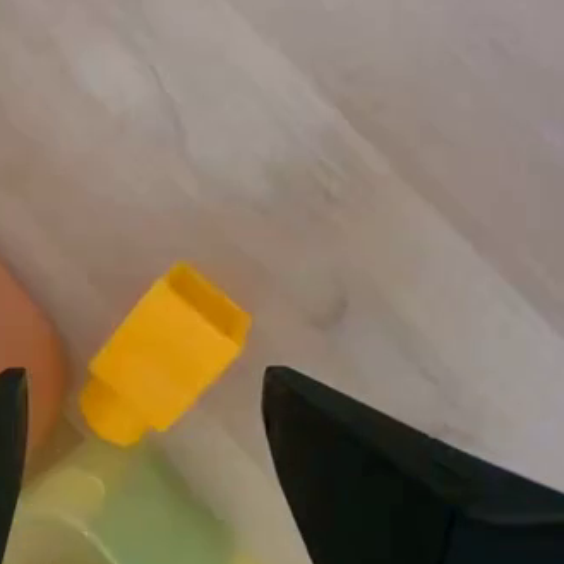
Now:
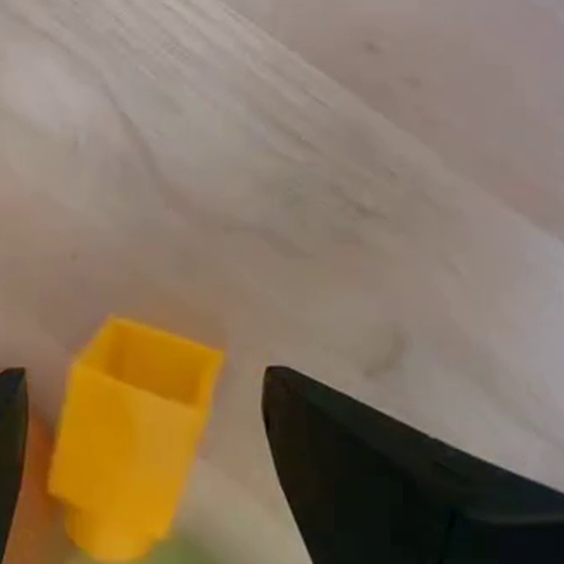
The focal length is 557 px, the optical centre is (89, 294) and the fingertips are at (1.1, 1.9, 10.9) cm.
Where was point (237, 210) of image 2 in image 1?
[239, 183]
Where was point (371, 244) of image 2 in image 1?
[330, 222]
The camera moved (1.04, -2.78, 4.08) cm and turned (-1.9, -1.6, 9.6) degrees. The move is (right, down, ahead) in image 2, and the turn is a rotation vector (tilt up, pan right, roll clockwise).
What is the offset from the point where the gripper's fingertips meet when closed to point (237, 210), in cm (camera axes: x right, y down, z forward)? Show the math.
Same point in image 1: (239, 183)
Lens distortion: small
With the camera's turn undone = (239, 183) rotated by (1.9, 1.6, -9.6) degrees = (234, 138)
Shift in y = 138 - 210 = -72 px
Pixels from centre = 138 - 294 = -156 px
Depth = (focal length · move down - pixels from centre · move ahead) / shift = (557 · (-2.78) - (-156) · 4.08) / (-72) = (-1548.46 - (-636.48)) / (-72) = -911.98 / (-72) = 12.7 cm
Right of the camera = (x - centre x) · depth / focal length = (237 - 89) · 12.7 / 557 = 3.4 cm
Down from the camera = (y - centre y) · depth / focal length = (210 - 294) · 12.7 / 557 = -1.9 cm
From the fingertips = (right, down, depth) - fingertips = (3.4, -1.9, 12.7) - (1.1, 1.9, 10.9) = (2.3, -3.8, 1.8) cm
Between the fingers? no
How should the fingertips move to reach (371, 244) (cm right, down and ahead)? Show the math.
Same point in image 1: (330, 222)
Lens distortion: small
With the camera's turn undone = (330, 222) rotated by (1.9, 1.6, -9.6) degrees = (333, 161)
Shift in y = 161 - 244 = -83 px
Pixels from centre = 161 - 294 = -133 px
Depth = (focal length · move down - pixels from centre · move ahead) / shift = (557 · (-2.78) - (-133) · 4.08) / (-83) = (-1548.46 - (-542.64)) / (-83) = -1005.82 / (-83) = 12.1 cm
Right of the camera = (x - centre x) · depth / focal length = (371 - 89) · 12.1 / 557 = 6.1 cm
Down from the camera = (y - centre y) · depth / focal length = (244 - 294) · 12.1 / 557 = -1.1 cm
From the fingertips = (right, down, depth) - fingertips = (6.1, -1.1, 12.1) - (1.1, 1.9, 10.9) = (5.0, -3.0, 1.2) cm
Between the fingers? no
